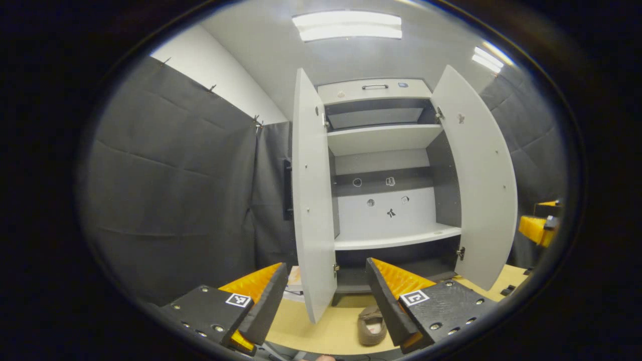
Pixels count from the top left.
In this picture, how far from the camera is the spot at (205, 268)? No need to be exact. 0.60 m
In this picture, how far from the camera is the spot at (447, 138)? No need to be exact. 0.50 m
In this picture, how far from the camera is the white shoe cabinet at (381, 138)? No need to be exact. 0.62 m
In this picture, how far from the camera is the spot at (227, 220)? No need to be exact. 0.87 m
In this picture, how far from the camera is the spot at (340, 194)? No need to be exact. 0.78 m
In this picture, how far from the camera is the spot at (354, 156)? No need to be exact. 0.79 m
